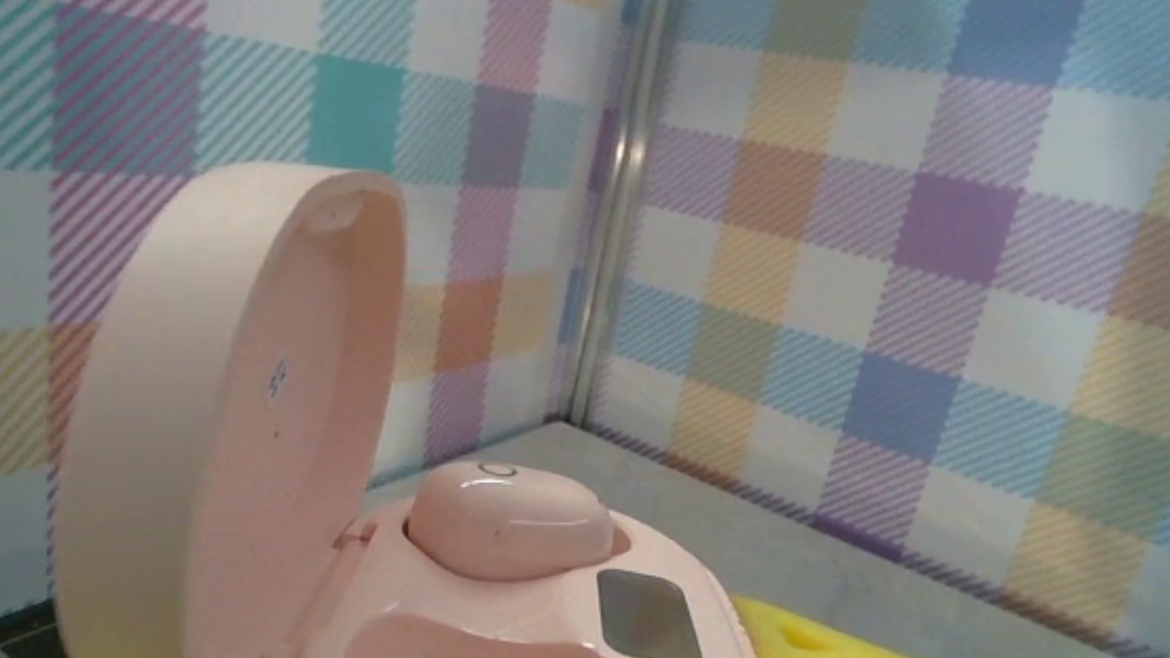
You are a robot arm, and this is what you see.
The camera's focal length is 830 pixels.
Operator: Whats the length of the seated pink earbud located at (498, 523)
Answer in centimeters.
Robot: 2.1 cm.
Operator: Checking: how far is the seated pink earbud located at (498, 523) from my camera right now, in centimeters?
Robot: 8.2 cm.
